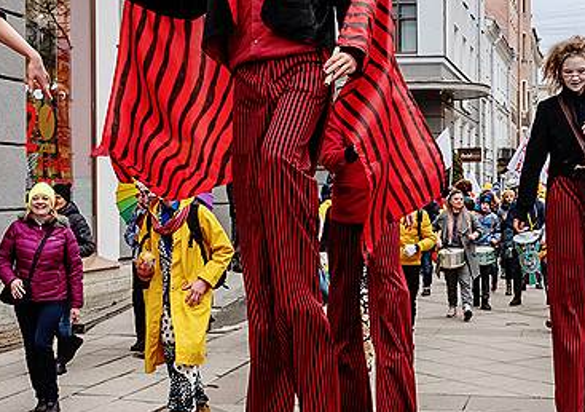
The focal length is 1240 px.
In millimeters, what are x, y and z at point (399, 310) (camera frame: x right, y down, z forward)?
(481, 470, 5595)

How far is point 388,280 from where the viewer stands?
5.62 metres

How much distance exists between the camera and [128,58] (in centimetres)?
487

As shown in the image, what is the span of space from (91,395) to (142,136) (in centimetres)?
420

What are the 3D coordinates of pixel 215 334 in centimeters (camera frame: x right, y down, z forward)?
(-74, 125, 1209)

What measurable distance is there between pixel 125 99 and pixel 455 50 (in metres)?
42.4

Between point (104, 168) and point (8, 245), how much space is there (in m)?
5.51

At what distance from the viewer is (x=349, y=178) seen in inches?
177

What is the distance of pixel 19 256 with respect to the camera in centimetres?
831

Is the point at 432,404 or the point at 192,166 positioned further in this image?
the point at 432,404

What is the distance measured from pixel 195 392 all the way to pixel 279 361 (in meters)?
2.99

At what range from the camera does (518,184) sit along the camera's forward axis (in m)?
6.18

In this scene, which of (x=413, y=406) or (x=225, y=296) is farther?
(x=225, y=296)

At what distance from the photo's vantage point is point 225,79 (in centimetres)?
491

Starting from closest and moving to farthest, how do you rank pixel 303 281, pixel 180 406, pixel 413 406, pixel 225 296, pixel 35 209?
1. pixel 303 281
2. pixel 413 406
3. pixel 180 406
4. pixel 35 209
5. pixel 225 296

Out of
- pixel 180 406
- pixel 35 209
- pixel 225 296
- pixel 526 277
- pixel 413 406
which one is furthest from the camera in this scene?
pixel 526 277

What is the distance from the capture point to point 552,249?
571 cm

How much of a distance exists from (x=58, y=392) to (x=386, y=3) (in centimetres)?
485

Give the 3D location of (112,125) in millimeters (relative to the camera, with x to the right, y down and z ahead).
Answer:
(-704, -315, 4861)

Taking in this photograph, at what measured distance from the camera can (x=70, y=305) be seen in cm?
842

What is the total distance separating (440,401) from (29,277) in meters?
2.88

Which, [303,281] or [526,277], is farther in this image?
[526,277]

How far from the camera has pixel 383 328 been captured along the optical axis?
5567mm
